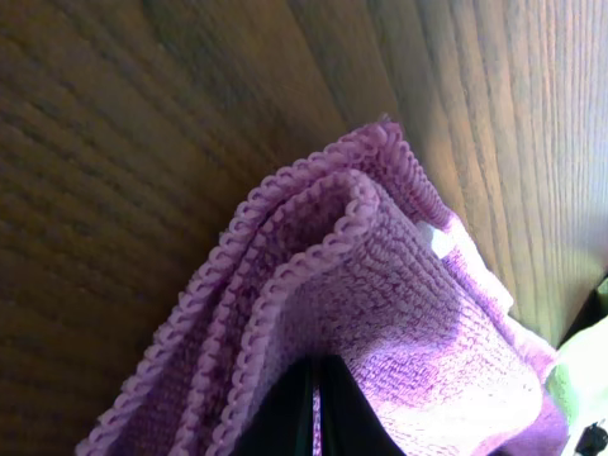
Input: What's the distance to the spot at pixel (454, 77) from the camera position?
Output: 4 in
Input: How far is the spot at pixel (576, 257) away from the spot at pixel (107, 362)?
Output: 12 in
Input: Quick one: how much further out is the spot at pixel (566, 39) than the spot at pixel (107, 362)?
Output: 3 in
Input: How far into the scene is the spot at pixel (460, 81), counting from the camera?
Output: 4 in
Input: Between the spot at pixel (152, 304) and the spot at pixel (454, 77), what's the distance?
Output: 3 in
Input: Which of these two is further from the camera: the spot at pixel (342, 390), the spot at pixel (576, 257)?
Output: the spot at pixel (576, 257)
